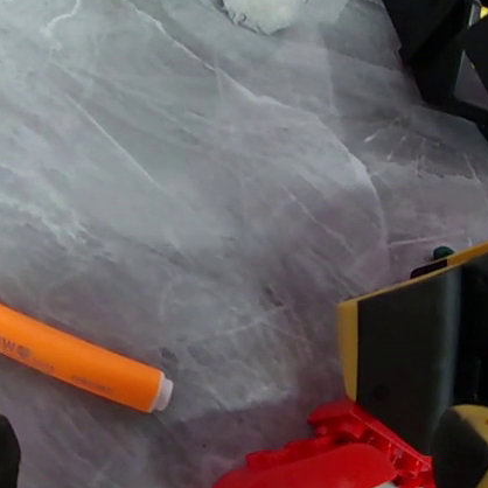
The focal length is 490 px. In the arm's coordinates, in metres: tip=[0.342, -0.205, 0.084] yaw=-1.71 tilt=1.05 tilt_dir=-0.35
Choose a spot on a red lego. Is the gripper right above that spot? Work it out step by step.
Red lego: at (300, 478)
Spot straight below the gripper: (156, 448)
Offset right in the picture ≈ 0.040 m
Offset up in the picture ≈ -0.011 m
Picture right, in the arm's axes = (cos(yaw), sin(yaw)) = (cos(-1.71), sin(-1.71)) = (-0.139, -0.990)
Picture up, in the arm's axes = (-sin(yaw), cos(yaw)) = (0.990, -0.139)
Move = offset right · picture right + offset up · picture up = 0.040 · (-0.139, -0.990) + (-0.011) · (0.990, -0.139) = (-0.016, -0.038) m
Target = tip + move = (0.342, -0.205) + (-0.016, -0.038) = (0.326, -0.243) m
Distance to move = √((-0.016)² + (-0.038)²) = 0.041 m
Lined up (within 0.02 m)? 0.041 ≥ 0.02, so no
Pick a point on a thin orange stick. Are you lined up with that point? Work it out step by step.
Thin orange stick: at (8, 337)
Spot straight below the gripper: (156, 448)
Offset right in the picture ≈ -0.054 m
Offset up in the picture ≈ 0.031 m
Picture right, in the arm's axes = (cos(yaw), sin(yaw)) = (cos(-1.71), sin(-1.71)) = (-0.139, -0.990)
Picture up, in the arm's axes = (-sin(yaw), cos(yaw)) = (0.990, -0.139)
Move = offset right · picture right + offset up · picture up = -0.054 · (-0.139, -0.990) + 0.031 · (0.990, -0.139) = (0.038, 0.049) m
Target = tip + move = (0.342, -0.205) + (0.038, 0.049) = (0.380, -0.156) m
Distance to move = √(0.038² + 0.049²) = 0.062 m
Lined up (within 0.02 m)? 0.062 ≥ 0.02, so no
